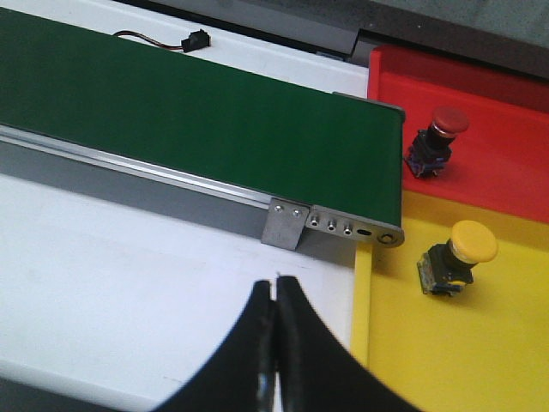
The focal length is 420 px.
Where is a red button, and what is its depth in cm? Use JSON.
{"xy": [437, 136], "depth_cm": 43.3}
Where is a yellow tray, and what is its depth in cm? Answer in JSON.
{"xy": [480, 361], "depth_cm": 35.4}
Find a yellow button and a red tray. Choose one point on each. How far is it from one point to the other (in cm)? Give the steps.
Yellow button: at (459, 252), depth: about 33.7 cm
Red tray: at (506, 164), depth: about 50.8 cm
Offset in the image plane: about 15.4 cm
Depth offset = 50.8 - 33.7 = 17.1 cm
Straight-line distance = sqrt(offset in the image plane^2 + depth offset^2) = sqrt(15.4^2 + 17.1^2) = 23.0 cm
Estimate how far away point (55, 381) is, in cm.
30.4
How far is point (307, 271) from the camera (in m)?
0.39
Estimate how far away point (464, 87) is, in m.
0.58
